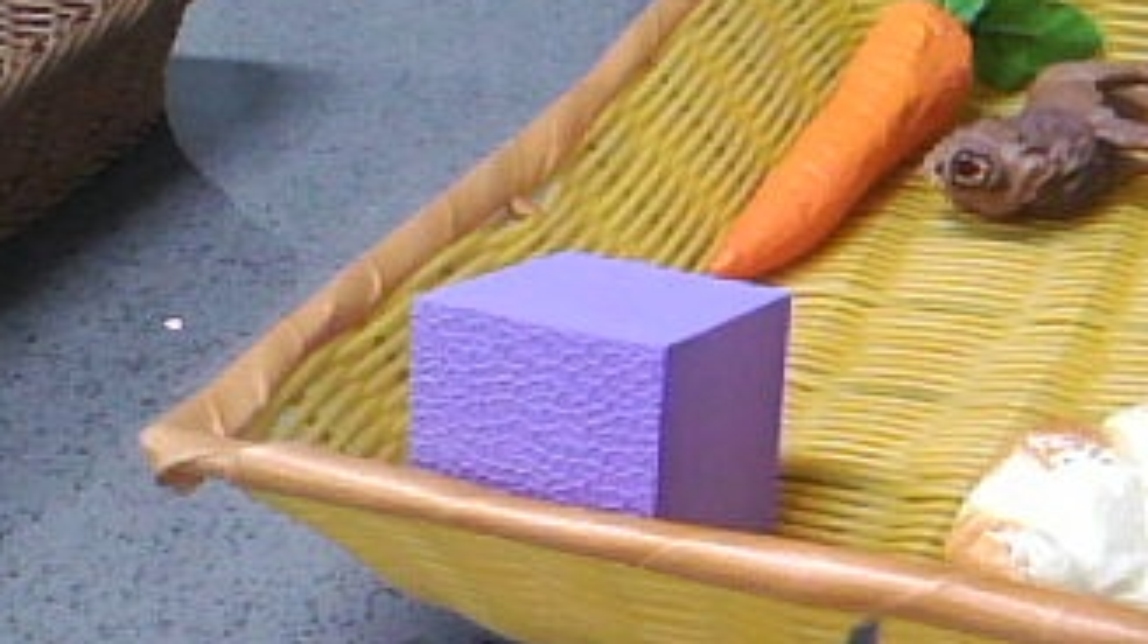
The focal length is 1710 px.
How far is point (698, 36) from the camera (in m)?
0.535
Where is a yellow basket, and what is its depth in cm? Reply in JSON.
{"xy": [918, 628], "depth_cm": 29.7}
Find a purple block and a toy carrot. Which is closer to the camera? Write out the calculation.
Purple block: at (596, 390), depth ≈ 33.7 cm
Toy carrot: at (855, 138), depth ≈ 52.5 cm
Compare the depths: 33.7 < 52.5
Closer to the camera: purple block
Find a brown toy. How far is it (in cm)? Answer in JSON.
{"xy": [1058, 141], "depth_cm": 51.4}
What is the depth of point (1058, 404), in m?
0.447
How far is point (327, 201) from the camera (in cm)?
59.9
